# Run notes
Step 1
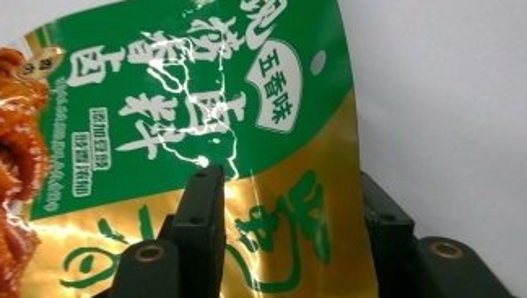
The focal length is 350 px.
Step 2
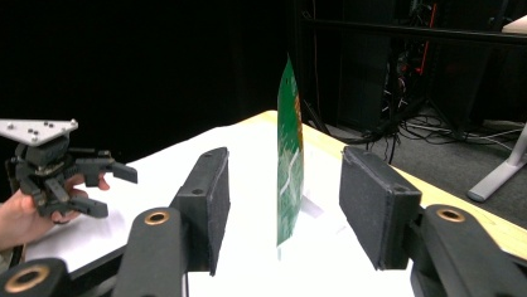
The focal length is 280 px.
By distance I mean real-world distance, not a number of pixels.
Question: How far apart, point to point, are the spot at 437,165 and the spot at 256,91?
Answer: 110.2 cm

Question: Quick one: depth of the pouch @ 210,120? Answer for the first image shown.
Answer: 13.6 cm

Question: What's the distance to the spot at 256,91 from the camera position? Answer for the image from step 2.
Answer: 159.1 cm

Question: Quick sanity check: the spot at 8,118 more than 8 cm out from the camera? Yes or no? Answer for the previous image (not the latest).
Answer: yes

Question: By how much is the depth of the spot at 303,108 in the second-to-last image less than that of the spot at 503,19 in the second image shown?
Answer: 113.0 cm

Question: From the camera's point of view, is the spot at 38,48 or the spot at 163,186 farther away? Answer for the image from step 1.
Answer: the spot at 38,48

